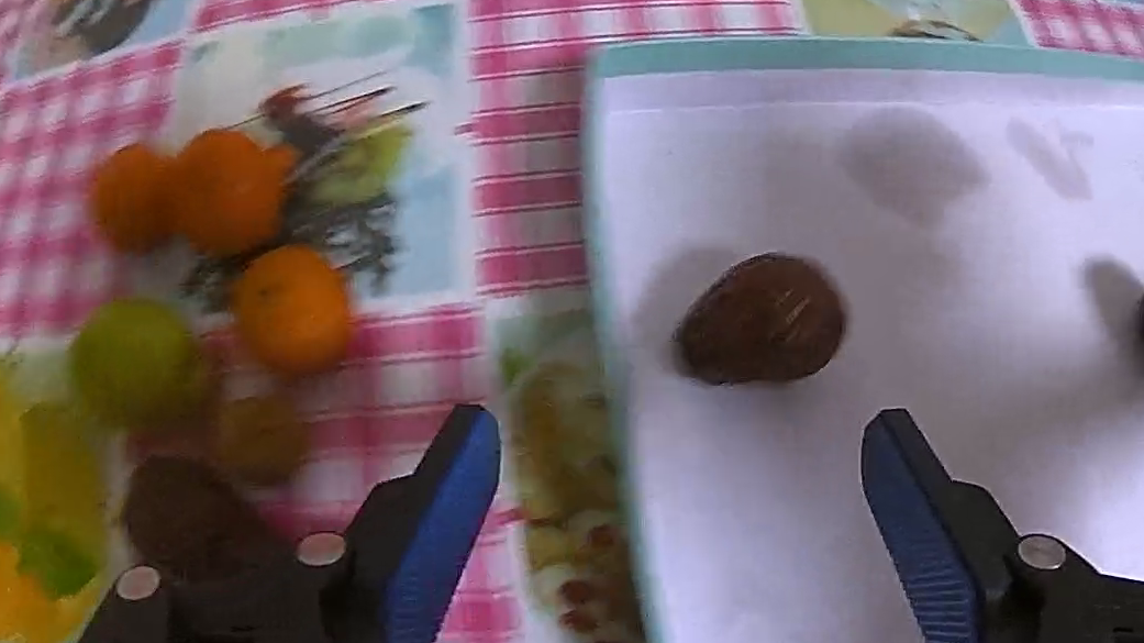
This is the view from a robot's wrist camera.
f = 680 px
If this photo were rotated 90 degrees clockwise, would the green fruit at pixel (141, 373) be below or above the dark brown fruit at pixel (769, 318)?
Above.
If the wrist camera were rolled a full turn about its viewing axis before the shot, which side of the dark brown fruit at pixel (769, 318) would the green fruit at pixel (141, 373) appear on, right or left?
Left.
